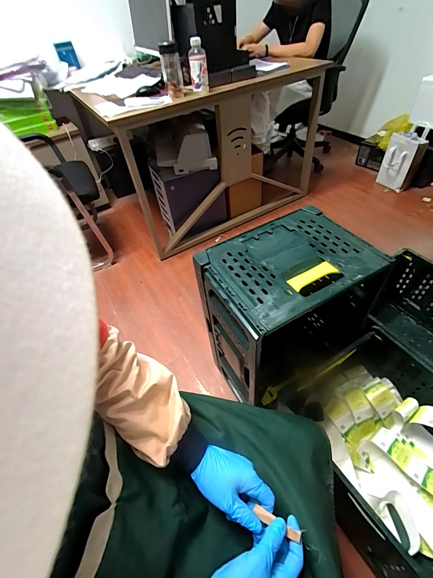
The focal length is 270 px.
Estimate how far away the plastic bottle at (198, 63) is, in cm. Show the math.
Endpoints: (194, 36), (201, 91)
Physical span ≈ 23.5 cm
Span in the image = √((201 − 194)² + (91 − 36)²) = 55 px
Depth = focal length × physical span ÷ span in the image = 270 × 23.5 ÷ 55 = 115.4 cm
